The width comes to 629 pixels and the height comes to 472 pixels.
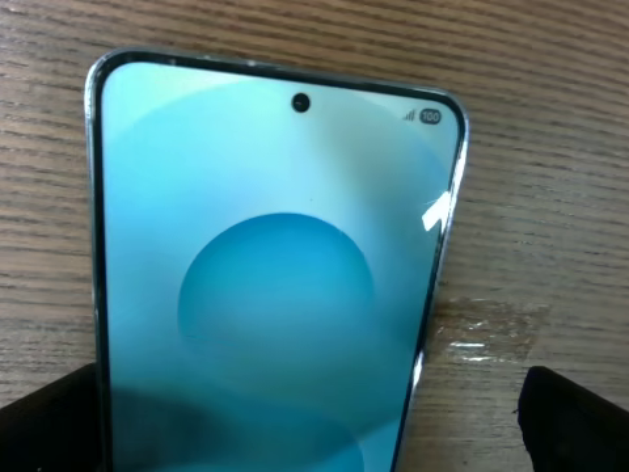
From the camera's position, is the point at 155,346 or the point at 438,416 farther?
the point at 438,416

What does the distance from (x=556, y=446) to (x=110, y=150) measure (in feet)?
0.326

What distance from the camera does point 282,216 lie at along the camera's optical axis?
79 millimetres

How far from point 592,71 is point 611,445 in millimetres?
79

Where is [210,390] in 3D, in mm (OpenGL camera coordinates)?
(-21, -31, -87)

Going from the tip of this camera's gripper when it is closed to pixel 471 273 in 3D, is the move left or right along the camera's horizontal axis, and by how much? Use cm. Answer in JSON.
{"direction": "right", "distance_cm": 3.8}

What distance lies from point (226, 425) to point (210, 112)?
0.063 meters

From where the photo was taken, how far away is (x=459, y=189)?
0.096m

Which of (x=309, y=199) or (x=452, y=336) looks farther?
(x=452, y=336)

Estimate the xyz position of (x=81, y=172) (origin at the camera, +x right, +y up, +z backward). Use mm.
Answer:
(-46, 13, -85)

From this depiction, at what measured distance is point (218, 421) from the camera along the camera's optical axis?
8.9 centimetres

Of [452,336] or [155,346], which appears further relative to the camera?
[452,336]

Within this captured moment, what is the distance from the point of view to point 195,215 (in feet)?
0.251

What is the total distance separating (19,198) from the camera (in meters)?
0.084

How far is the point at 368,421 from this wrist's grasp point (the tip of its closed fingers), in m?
0.014

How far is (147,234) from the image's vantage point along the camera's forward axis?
0.249 feet

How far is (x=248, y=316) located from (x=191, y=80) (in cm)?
4.4

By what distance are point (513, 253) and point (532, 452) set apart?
0.045m

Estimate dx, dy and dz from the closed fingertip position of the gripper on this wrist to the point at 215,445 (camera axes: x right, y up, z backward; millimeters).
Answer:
(-22, -11, 4)

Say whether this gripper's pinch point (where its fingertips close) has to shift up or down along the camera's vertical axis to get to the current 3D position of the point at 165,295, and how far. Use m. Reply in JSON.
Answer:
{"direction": "up", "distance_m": 0.023}

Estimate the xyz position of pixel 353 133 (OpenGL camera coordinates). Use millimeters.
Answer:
(7, 19, -77)

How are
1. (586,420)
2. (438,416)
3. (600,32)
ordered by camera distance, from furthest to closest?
(438,416) → (600,32) → (586,420)

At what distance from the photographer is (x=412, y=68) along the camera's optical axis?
89 millimetres

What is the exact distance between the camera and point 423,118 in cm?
7.8

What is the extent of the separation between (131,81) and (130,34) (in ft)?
0.055

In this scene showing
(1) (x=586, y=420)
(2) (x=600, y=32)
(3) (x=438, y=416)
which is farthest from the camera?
(3) (x=438, y=416)

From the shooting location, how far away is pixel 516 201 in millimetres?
102
